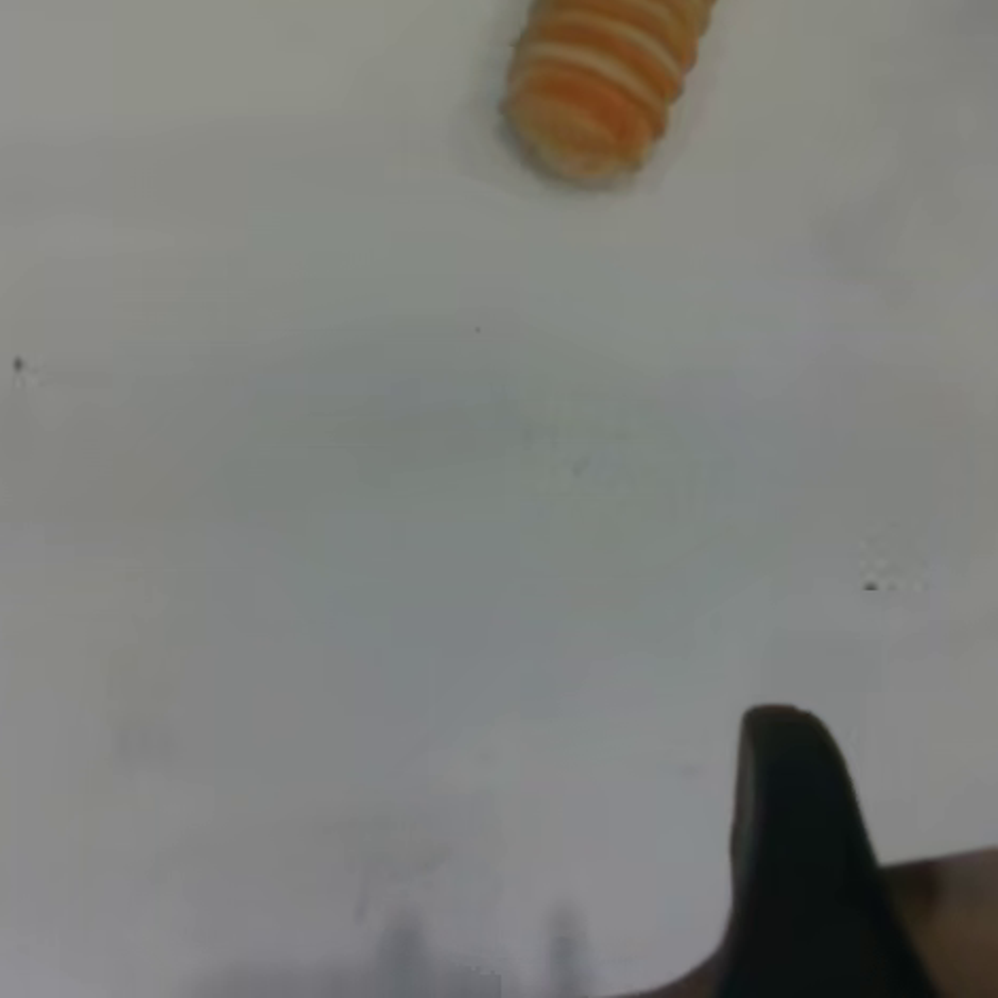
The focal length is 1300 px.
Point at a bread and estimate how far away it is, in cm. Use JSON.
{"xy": [610, 69], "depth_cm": 45.1}
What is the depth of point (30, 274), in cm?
45.9
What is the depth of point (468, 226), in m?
0.480
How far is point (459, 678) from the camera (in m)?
0.424
